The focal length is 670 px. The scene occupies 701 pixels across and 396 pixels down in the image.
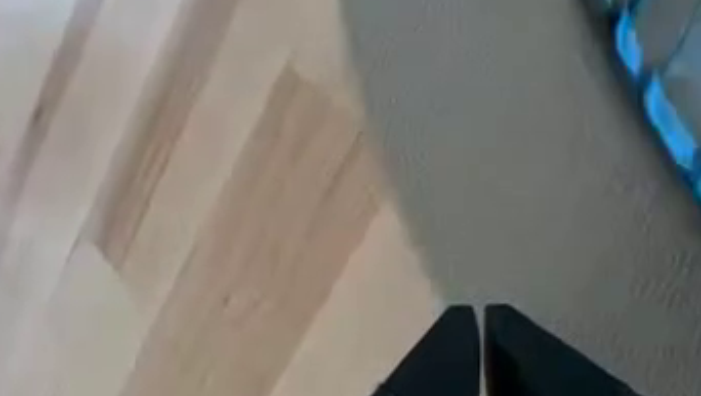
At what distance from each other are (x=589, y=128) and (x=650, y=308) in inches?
1.45

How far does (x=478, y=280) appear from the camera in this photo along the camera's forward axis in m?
0.140

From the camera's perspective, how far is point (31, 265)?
0.760ft

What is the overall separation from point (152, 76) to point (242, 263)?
6.4 cm

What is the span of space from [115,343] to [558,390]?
0.166 meters

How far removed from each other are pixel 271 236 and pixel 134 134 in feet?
0.201

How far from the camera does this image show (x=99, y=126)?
0.214 meters

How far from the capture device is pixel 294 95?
171mm

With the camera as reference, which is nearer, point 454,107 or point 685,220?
point 685,220

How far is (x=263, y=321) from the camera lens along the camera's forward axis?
0.173 meters

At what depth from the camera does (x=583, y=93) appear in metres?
0.130

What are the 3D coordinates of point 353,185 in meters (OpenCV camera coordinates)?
(0.001, -0.003, 0.159)

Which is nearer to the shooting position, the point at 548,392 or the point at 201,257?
the point at 548,392

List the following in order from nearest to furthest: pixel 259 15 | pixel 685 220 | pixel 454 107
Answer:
pixel 685 220, pixel 454 107, pixel 259 15

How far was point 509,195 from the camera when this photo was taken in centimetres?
13.7

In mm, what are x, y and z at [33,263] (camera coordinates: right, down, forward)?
(-107, 23, 232)

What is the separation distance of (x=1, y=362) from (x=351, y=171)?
0.529ft

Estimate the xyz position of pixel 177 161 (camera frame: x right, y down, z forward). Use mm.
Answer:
(-49, -10, 194)

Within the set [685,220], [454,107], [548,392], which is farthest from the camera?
[454,107]

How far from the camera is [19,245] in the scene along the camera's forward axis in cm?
23.7

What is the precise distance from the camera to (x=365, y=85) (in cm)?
15.9

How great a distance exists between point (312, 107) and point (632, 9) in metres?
0.077

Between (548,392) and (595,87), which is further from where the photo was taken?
(595,87)
